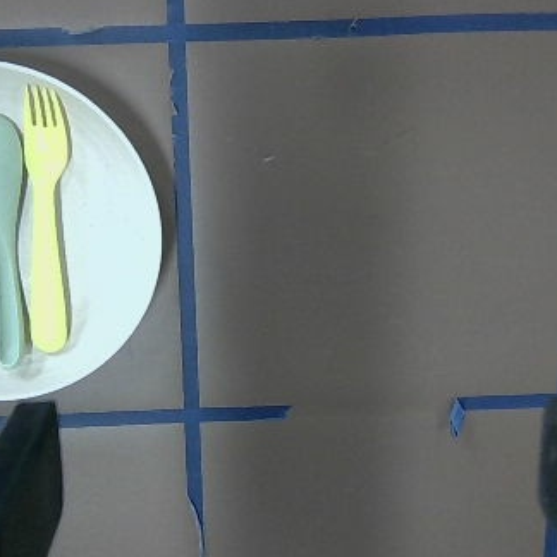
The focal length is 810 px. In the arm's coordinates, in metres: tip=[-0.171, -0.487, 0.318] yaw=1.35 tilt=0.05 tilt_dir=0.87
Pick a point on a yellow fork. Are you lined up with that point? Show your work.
Yellow fork: at (45, 116)
Going straight down, the gripper lands at: (247, 165)
Offset right in the image ~ -0.112 m
Offset up in the image ~ 0.032 m
Image right, in the arm's axes = (cos(yaw), sin(yaw)) = (cos(1.35), sin(1.35)) = (0.219, 0.976)
Image up, in the arm's axes = (-sin(yaw), cos(yaw)) = (-0.976, 0.219)
Move = offset right * image right + offset up * image up = -0.112 * (0.219, 0.976) + 0.032 * (-0.976, 0.219) = (-0.056, -0.102) m
New position = tip + move = (-0.171, -0.487) + (-0.056, -0.102) = (-0.227, -0.589) m
Distance to move = sqrt((-0.056)**2 + (-0.102)**2) = 0.116 m
Lined up (within 0.02 m)? 0.116 >= 0.02, so no
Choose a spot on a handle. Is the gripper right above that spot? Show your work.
Handle: at (48, 312)
Going straight down, the gripper lands at: (247, 165)
Offset right in the image ~ -0.118 m
Offset up in the image ~ -0.084 m
Image right, in the arm's axes = (cos(yaw), sin(yaw)) = (cos(1.35), sin(1.35)) = (0.219, 0.976)
Image up, in the arm's axes = (-sin(yaw), cos(yaw)) = (-0.976, 0.219)
Move = offset right * image right + offset up * image up = -0.118 * (0.219, 0.976) + (-0.084) * (-0.976, 0.219) = (0.056, -0.134) m
New position = tip + move = (-0.171, -0.487) + (0.056, -0.134) = (-0.115, -0.621) m
Distance to move = sqrt(0.056**2 + (-0.134)**2) = 0.145 m
Lined up (within 0.02 m)? 0.145 >= 0.02, so no
